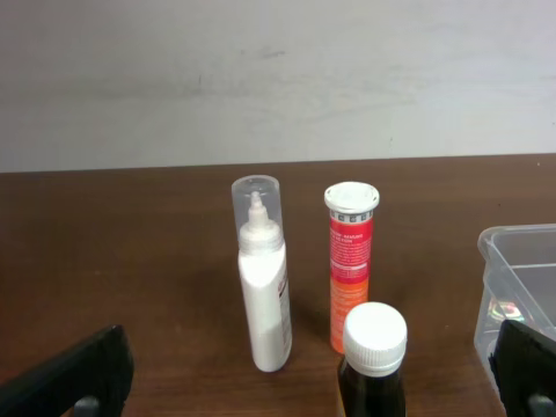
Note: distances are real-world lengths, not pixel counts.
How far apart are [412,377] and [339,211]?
14.5 centimetres

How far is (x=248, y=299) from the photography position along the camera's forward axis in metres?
0.25

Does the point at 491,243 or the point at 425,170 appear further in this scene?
the point at 425,170

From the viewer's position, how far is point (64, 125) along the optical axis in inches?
24.61

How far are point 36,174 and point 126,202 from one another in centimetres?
22.1

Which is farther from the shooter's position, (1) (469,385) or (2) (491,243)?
(1) (469,385)

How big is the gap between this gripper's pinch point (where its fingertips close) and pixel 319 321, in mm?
241

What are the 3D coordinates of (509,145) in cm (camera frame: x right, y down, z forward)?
(38.3, -10.5, 58.6)

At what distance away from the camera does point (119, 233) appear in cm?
48.1

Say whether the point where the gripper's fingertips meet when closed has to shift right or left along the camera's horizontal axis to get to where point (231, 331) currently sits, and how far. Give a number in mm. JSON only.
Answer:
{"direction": "left", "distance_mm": 48}

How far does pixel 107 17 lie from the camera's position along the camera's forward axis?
0.54 m

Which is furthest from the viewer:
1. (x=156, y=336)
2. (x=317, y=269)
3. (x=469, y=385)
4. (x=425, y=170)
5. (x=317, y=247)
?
(x=425, y=170)

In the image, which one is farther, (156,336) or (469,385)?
(156,336)

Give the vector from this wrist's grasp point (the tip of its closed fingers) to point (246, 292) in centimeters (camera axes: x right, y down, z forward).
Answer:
(-2.9, 2.1, 15.4)

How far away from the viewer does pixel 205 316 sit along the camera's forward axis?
34.4cm

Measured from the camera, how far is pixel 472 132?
581 mm

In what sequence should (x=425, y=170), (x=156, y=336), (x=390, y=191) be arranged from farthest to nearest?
(x=425, y=170)
(x=390, y=191)
(x=156, y=336)

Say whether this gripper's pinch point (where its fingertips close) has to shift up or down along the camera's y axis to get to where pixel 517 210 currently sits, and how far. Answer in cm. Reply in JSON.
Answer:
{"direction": "up", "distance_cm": 3.2}

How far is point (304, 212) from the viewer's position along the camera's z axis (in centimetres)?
48.7

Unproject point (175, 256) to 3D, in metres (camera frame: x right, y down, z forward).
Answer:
(-0.112, 0.053, 0.428)

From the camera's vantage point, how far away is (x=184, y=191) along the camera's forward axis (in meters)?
0.56

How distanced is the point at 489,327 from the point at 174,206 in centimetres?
40.9

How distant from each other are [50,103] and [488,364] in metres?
0.67

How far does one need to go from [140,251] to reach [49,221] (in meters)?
0.16

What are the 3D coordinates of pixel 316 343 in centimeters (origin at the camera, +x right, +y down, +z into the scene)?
(3.2, 11.1, 30.6)

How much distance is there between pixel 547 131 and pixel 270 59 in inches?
18.10

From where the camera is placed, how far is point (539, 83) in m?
0.54
